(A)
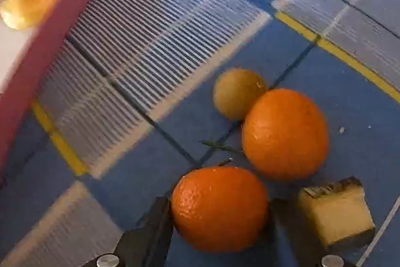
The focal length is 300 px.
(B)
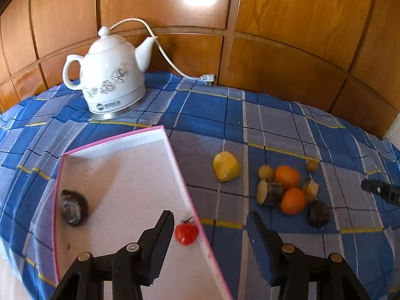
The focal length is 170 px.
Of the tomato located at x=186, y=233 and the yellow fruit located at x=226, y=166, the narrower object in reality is the tomato.
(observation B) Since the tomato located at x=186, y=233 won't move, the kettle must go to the right in the image to meet it.
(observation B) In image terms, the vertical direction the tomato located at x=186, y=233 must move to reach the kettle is up.
